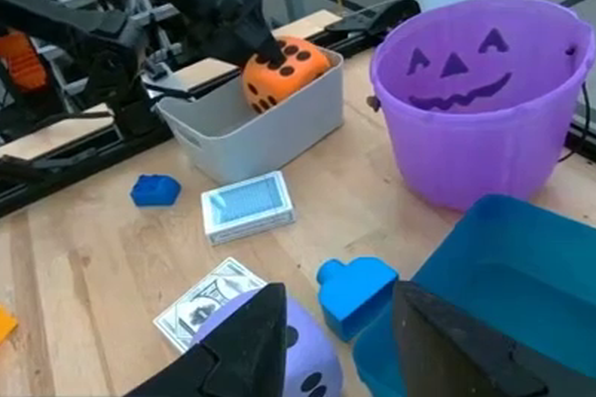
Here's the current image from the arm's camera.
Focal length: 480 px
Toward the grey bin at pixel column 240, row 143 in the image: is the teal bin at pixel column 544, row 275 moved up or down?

up

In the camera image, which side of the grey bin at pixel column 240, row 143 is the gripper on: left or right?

right

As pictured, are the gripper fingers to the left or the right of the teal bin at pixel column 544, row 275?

left

